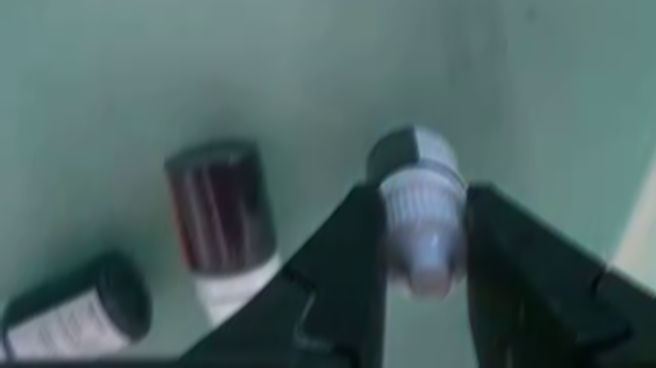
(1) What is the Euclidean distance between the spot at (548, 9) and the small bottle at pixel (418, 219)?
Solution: 69 mm
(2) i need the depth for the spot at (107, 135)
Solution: 147 mm
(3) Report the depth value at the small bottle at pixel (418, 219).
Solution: 102 mm
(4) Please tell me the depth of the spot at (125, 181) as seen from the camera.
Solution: 150 mm
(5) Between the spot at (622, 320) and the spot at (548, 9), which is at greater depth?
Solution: the spot at (548, 9)
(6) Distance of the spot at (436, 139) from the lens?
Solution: 130 mm
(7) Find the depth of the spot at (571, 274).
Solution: 76 mm
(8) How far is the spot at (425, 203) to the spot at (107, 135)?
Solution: 78 mm
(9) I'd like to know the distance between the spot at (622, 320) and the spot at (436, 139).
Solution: 68 mm
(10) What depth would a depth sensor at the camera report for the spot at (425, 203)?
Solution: 104 mm
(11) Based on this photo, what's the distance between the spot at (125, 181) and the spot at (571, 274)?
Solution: 104 mm
